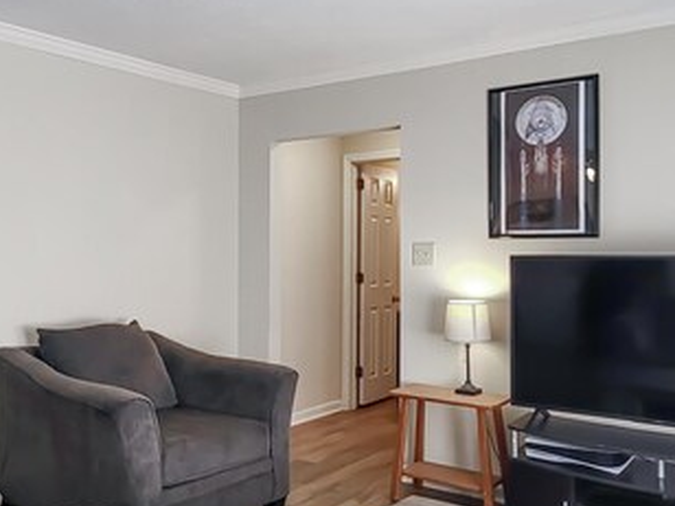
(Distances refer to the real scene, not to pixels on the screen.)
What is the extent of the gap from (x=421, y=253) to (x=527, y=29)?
123cm

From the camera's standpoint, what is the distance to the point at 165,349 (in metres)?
3.76

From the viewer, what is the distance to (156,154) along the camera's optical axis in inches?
164

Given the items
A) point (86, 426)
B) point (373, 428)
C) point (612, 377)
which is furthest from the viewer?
point (373, 428)

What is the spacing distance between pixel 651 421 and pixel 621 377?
20cm

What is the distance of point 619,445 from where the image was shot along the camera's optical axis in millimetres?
3209

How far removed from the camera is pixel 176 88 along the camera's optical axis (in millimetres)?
4294

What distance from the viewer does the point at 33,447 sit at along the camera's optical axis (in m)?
3.02

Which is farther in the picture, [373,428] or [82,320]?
[373,428]

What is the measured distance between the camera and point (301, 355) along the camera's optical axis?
17.1 ft

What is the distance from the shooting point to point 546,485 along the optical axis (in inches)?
124

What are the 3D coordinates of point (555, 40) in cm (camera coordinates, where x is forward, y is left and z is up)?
(370, -102, 102)

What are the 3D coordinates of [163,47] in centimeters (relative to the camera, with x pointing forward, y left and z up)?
(372, 91, 106)

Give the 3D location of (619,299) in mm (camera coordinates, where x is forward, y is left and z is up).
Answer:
(3301, -1164, -194)

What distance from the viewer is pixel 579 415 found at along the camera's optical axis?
11.4ft

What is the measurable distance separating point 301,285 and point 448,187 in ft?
5.31

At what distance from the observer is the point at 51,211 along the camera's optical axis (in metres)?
3.54

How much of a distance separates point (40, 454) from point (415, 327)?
2052 mm

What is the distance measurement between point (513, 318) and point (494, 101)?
112cm

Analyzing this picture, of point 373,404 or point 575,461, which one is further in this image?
point 373,404

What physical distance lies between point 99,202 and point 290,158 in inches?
64.4

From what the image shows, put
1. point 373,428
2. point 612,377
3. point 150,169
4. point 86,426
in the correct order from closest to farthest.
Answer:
point 86,426 → point 612,377 → point 150,169 → point 373,428

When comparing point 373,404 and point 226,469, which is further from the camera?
point 373,404
